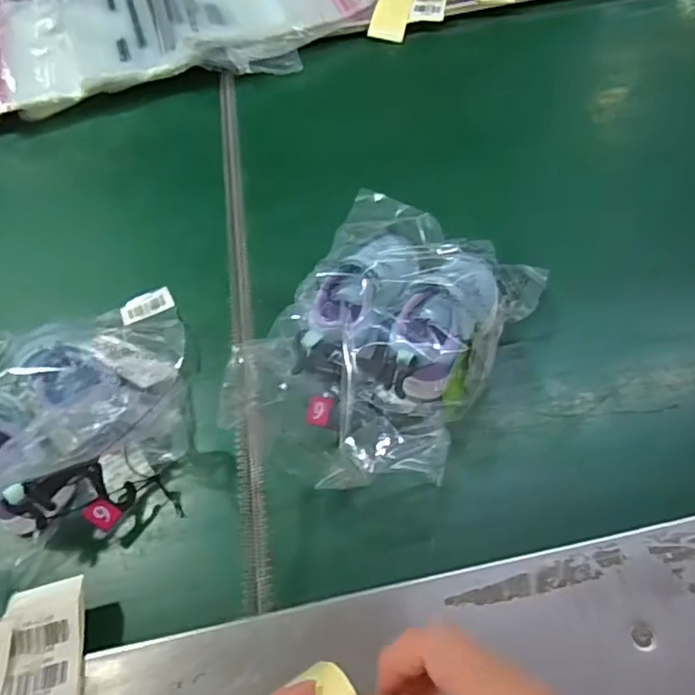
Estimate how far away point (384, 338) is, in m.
0.473
